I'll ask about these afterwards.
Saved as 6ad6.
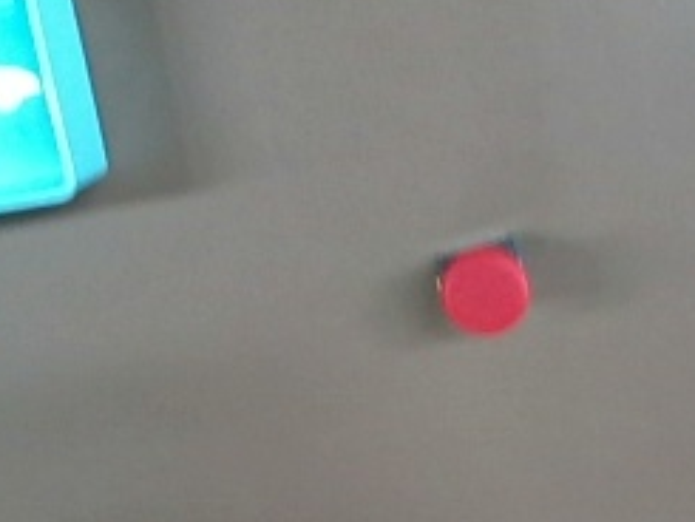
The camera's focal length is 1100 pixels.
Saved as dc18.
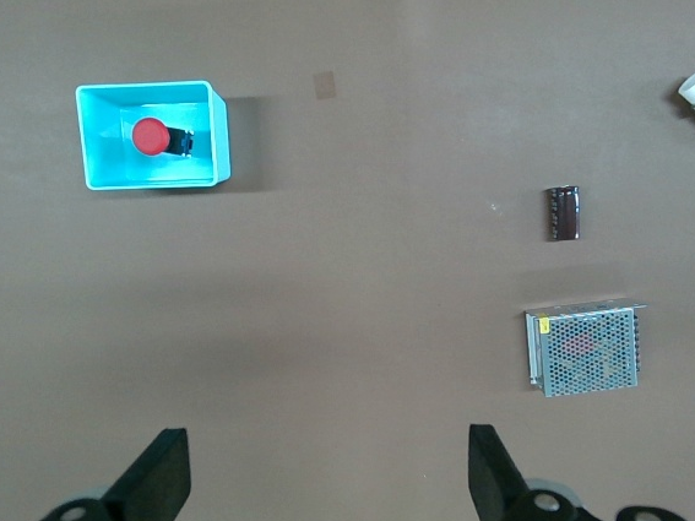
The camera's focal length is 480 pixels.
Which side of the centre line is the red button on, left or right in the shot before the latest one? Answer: right
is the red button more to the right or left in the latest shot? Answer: left
